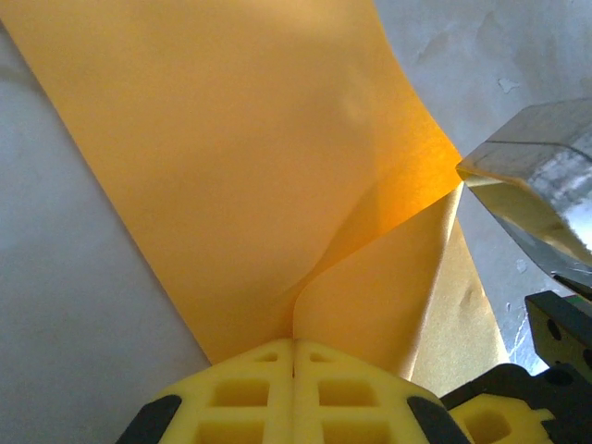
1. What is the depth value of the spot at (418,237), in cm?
12.1cm
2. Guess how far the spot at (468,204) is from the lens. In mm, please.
138mm
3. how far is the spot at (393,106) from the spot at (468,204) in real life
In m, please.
0.050m
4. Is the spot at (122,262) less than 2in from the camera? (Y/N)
N
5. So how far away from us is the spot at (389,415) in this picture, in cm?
5.9cm
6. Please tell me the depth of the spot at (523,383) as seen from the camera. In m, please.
0.098m
